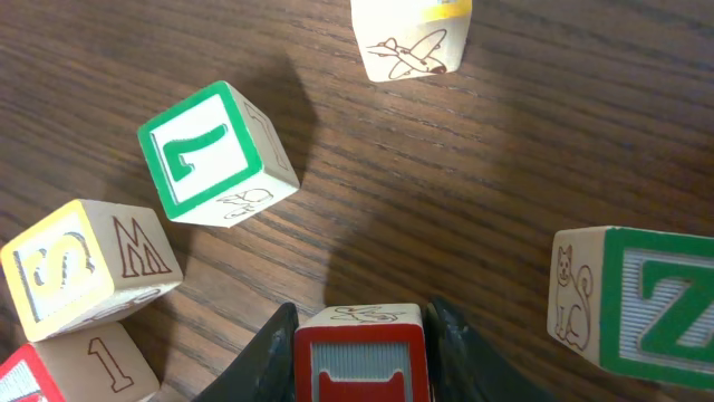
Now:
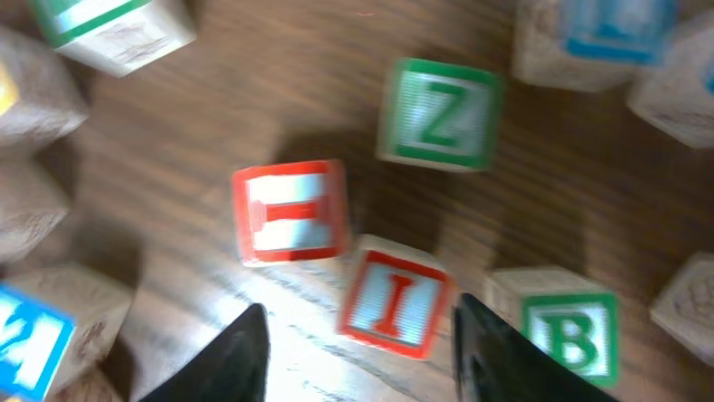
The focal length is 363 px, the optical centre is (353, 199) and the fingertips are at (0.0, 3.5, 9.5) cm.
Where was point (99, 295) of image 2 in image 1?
out of view
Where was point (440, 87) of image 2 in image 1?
[674, 272]
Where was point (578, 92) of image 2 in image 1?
out of view
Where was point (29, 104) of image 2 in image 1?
[124, 290]
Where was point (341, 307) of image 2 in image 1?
out of view
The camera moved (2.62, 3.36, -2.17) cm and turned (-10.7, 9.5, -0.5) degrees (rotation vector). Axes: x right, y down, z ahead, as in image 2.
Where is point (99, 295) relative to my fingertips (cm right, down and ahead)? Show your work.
Same point in image 1: out of view, so can't triangulate
Depth ≈ 13.0 cm
Right of the camera = (x - centre x) · depth / focal length = (99 - 353) · 13.0 / 363 = -9.1 cm
Down from the camera = (y - centre y) · depth / focal length = (295 - 199) · 13.0 / 363 = 3.4 cm
From the fingertips = (right, down, depth) - fingertips = (-9.1, 3.4, 13.0) - (0.0, 3.5, 9.5) = (-9.1, -0.1, 3.5) cm
Would closing now pinch that exact spot? no
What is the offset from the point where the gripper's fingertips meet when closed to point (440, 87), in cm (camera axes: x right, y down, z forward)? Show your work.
Same point in image 1: (674, 272)
Lens distortion: small
Corrected for the turn = (674, 272) rotated by (10.7, -9.5, 0.5) degrees = (575, 201)
Parallax in x = 575 - 440 = 135 px
Pixels from centre = 575 - 353 = 222 px
Depth = (focal length · move right - pixels from centre · move ahead) / parallax = (363 · 2.62 - 222 · (-2.17)) / 135 = (951.06 - (-481.74)) / 135 = 1432.8 / 135 = 10.6 cm
Right of the camera = (x - centre x) · depth / focal length = (440 - 353) · 10.6 / 363 = 2.5 cm
Down from the camera = (y - centre y) · depth / focal length = (87 - 199) · 10.6 / 363 = -3.3 cm
From the fingertips = (right, down, depth) - fingertips = (2.5, -3.3, 10.6) - (0.0, 3.5, 9.5) = (2.5, -6.8, 1.1) cm
Would closing now pinch that exact spot? no
